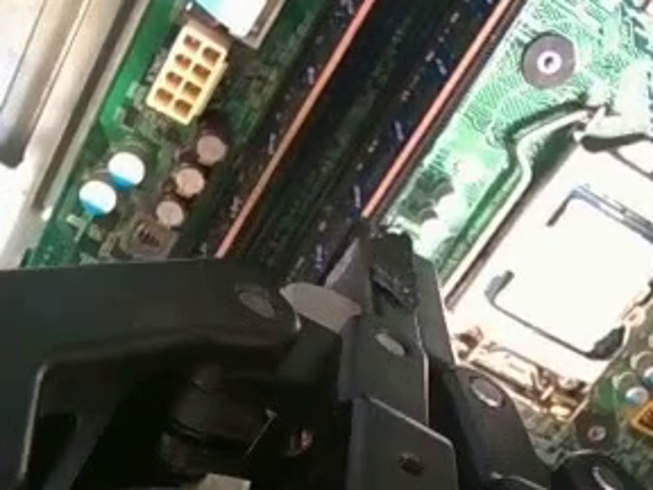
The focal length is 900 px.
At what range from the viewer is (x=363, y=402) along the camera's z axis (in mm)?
100

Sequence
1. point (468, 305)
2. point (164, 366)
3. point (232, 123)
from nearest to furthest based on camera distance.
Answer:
point (164, 366)
point (232, 123)
point (468, 305)

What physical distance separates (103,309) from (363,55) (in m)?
0.114

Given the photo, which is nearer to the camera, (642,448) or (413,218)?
(413,218)

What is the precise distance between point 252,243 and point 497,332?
0.219 ft

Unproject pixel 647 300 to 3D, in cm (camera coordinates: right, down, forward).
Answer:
(8.0, 1.4, 22.2)

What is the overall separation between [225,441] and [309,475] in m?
0.017

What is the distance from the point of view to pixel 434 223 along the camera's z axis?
217mm

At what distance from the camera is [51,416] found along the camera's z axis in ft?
0.291

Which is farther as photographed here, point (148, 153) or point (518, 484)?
point (148, 153)

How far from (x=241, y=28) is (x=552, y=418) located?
0.136 m

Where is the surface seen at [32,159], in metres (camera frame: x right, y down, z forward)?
(-0.071, -0.020, 0.220)

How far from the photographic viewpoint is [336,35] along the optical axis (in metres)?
0.176

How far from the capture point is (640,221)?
21.3 cm

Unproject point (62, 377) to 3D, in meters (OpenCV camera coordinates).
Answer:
(-0.025, 0.013, 0.086)

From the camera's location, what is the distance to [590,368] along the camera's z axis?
9.10 inches

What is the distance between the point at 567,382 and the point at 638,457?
0.123 feet

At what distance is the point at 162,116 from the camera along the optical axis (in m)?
0.203

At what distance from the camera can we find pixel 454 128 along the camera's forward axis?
0.207 m

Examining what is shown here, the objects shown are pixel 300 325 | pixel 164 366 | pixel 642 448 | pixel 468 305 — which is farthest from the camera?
pixel 642 448

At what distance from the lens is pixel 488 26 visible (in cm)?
16.5

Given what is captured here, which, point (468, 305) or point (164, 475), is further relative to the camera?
point (468, 305)

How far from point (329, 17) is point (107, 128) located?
0.057 meters
